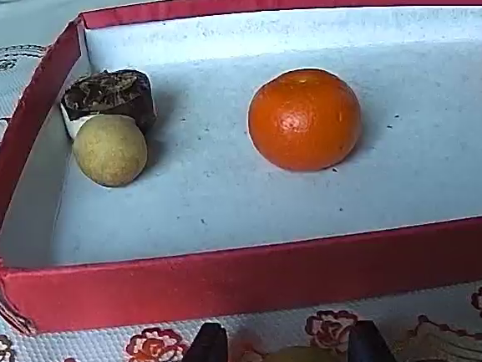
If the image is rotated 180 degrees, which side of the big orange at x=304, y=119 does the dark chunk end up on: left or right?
right
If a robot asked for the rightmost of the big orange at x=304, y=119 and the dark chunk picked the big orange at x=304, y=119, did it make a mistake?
no
